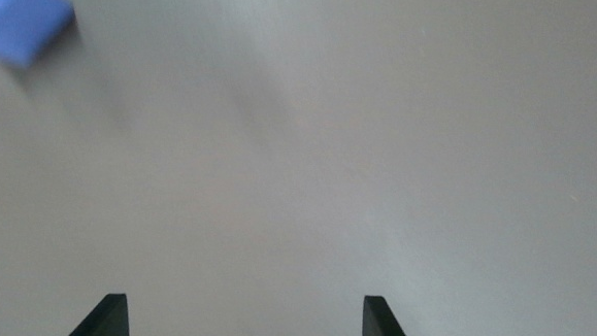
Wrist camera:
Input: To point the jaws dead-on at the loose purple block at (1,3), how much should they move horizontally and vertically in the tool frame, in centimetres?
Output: left 16.2, up 15.9
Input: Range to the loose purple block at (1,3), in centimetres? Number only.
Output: 25.4
